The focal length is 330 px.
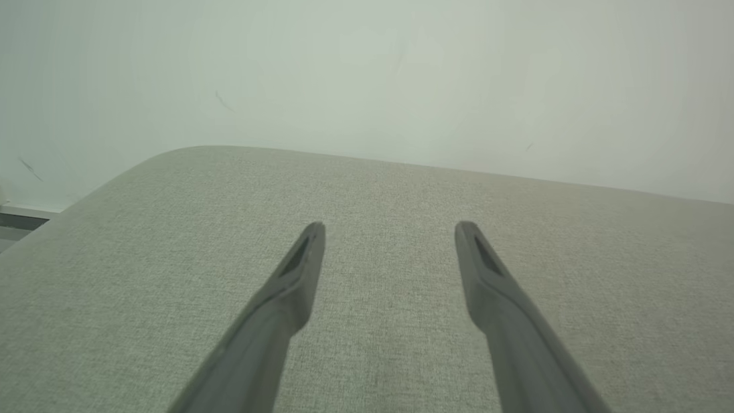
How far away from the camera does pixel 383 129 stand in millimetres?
628

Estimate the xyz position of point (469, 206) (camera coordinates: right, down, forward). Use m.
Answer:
(0.113, 0.000, 0.351)

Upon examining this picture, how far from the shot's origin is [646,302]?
0.241 m

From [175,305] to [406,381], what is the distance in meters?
0.162

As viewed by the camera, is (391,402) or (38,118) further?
(38,118)

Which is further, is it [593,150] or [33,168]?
[33,168]

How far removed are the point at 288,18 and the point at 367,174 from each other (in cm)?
32.8

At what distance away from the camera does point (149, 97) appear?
62.6 cm

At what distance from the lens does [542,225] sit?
327 mm

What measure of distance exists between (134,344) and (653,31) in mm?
794

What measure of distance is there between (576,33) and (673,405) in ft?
1.856

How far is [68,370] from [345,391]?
0.160m

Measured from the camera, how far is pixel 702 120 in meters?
0.565

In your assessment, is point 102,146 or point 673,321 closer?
point 673,321

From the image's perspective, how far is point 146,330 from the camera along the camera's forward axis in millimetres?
207

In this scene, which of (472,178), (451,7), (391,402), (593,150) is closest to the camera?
(391,402)

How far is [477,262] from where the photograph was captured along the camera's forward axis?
0.277 ft

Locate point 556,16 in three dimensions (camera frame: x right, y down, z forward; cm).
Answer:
(31.0, -31.2, 51.8)

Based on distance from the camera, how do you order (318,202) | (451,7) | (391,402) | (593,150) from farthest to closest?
(593,150) → (451,7) → (318,202) → (391,402)

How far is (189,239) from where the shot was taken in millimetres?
282

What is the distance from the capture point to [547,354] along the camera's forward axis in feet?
0.196

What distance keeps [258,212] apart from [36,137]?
2.273 ft

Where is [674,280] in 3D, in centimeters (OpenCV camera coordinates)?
(27.7, 6.6, 26.5)
